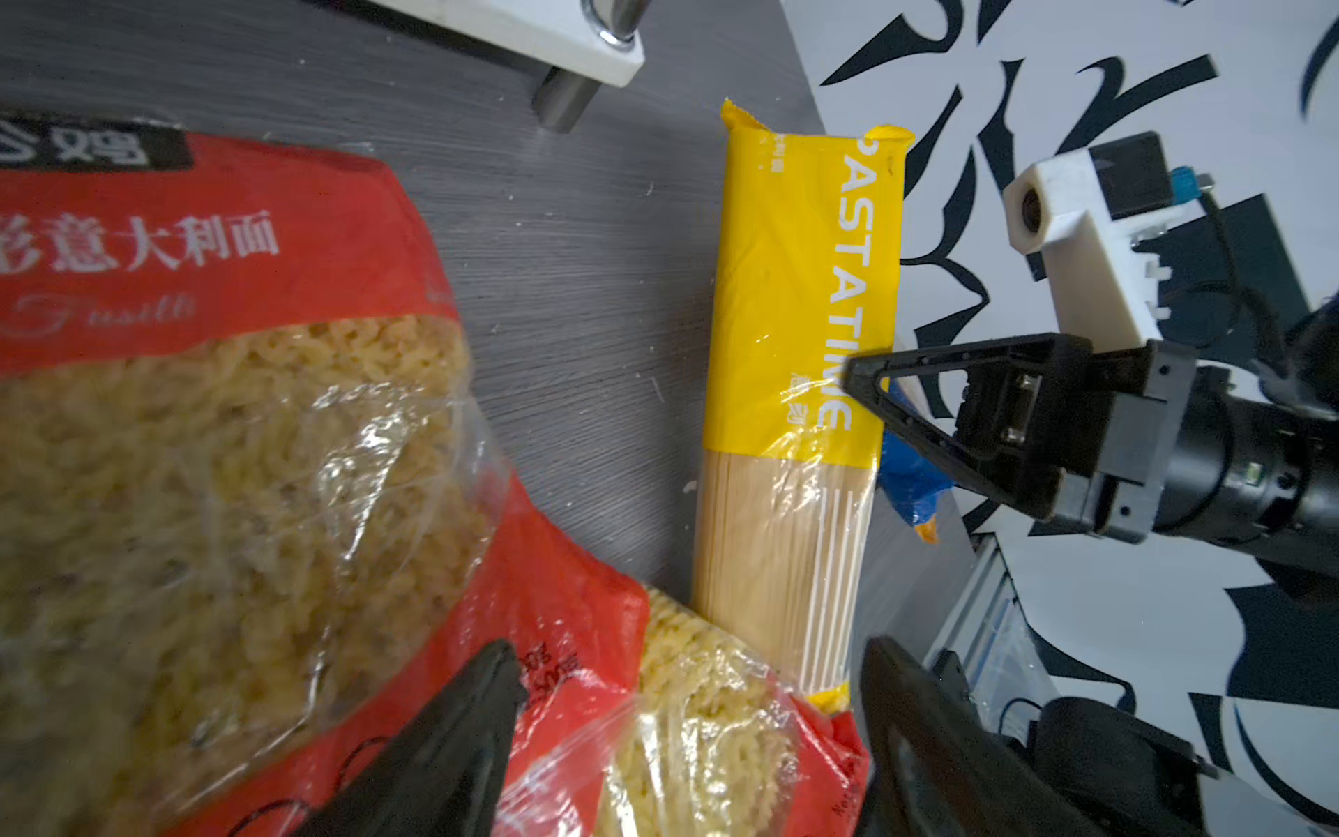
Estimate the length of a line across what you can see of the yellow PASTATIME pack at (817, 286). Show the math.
True size: about 7.9 cm
Opposite edges: (717, 276), (896, 294)
Apparent size = sqrt((896 - 717)^2 + (294 - 276)^2) = 180 px
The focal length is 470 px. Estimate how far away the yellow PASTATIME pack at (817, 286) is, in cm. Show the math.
Depth = focal length * true size / apparent size = 470 * 7.9 / 180 = 20.6 cm
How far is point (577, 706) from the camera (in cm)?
14.8
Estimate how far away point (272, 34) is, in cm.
19.0
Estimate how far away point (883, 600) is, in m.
0.39
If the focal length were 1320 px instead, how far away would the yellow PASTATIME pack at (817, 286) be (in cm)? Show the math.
Depth = focal length * true size / apparent size = 1320 * 7.9 / 180 = 57.9 cm
